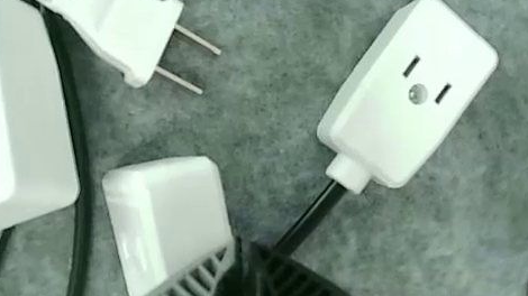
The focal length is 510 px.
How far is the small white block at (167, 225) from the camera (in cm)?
11.5
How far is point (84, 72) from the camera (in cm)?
11.3
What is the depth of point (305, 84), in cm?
12.0
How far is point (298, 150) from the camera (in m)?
0.122
